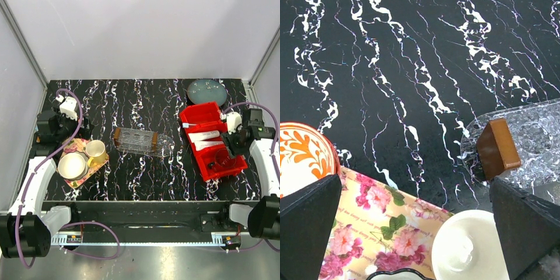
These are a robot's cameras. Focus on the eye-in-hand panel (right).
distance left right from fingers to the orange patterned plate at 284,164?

left 0.167 meters

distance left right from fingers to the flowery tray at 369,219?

left 0.059 meters

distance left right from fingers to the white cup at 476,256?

right 0.065 meters

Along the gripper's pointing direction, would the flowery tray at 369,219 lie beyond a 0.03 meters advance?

yes

